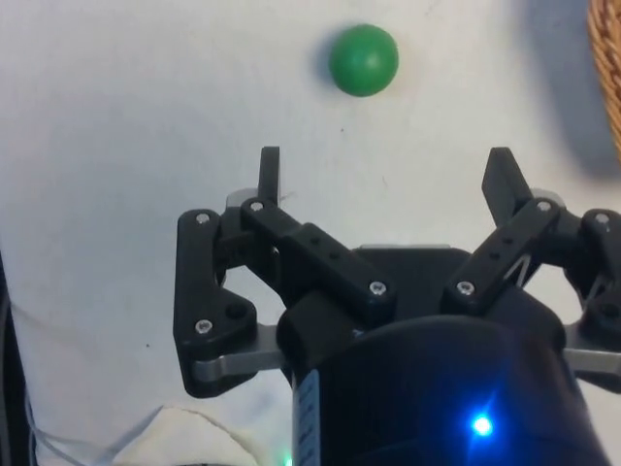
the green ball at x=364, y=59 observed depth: 361 millimetres
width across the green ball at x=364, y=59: 44 millimetres
